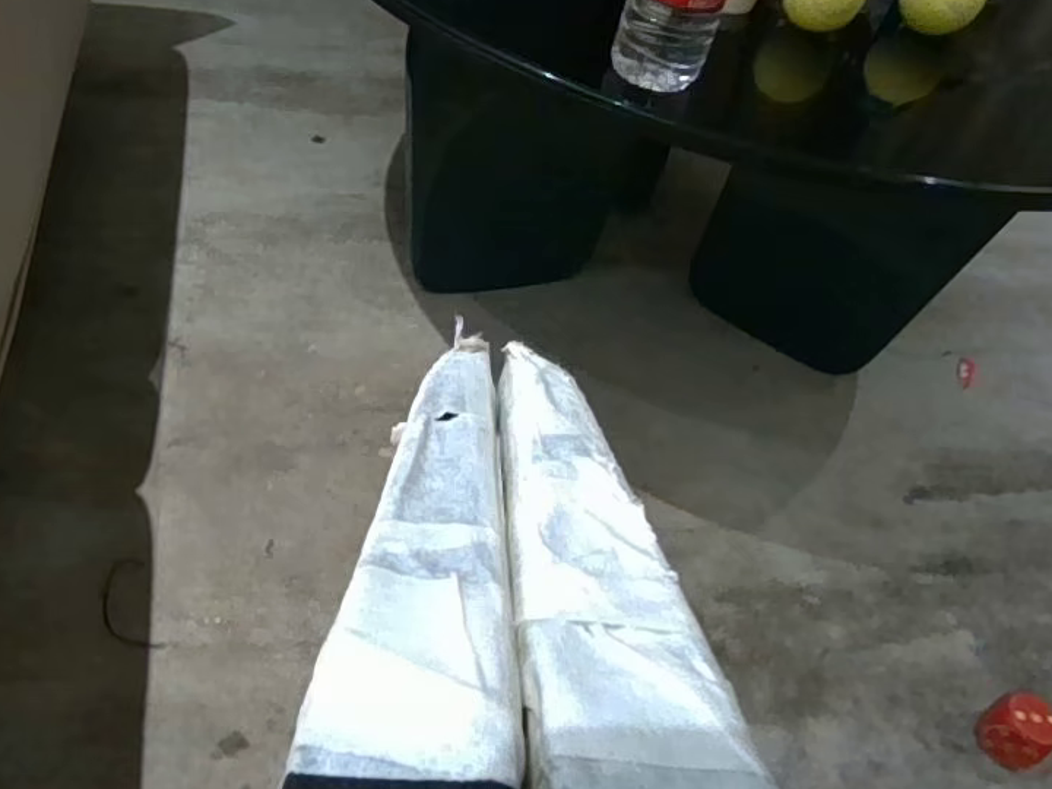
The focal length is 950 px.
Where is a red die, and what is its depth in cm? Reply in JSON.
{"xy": [1022, 726], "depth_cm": 80.0}
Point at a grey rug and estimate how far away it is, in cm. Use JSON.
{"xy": [911, 517], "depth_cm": 101.4}
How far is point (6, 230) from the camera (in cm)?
77.5
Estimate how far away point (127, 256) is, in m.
1.13
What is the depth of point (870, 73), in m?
0.74
